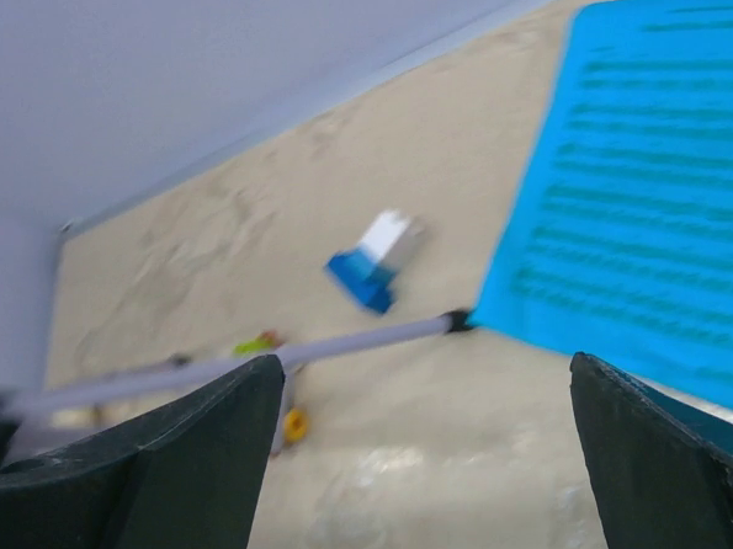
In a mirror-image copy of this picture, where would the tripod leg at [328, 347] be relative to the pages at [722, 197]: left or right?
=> Right
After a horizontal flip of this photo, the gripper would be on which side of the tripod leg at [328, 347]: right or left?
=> Left
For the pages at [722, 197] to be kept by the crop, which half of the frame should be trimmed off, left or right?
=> Left
